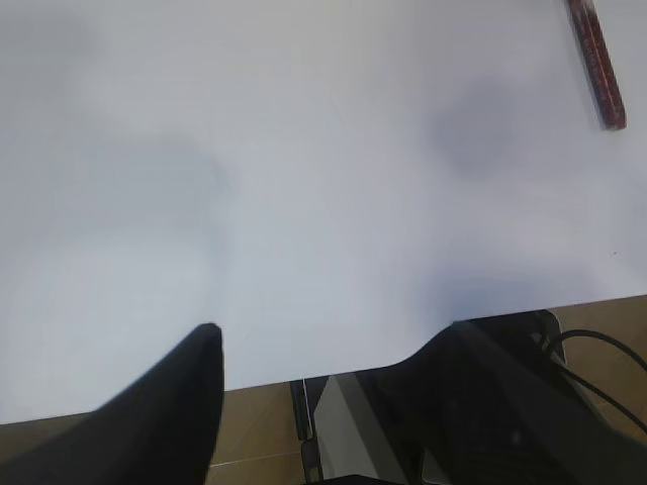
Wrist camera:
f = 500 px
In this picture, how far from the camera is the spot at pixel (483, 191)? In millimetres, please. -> about 360 millimetres
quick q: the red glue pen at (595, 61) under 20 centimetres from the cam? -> no
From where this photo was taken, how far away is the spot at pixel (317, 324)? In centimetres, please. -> about 35.0 centimetres
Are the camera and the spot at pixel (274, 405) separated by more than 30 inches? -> yes
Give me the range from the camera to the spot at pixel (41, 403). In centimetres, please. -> about 33.4 centimetres
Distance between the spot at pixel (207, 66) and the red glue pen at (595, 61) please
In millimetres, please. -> about 275 millimetres
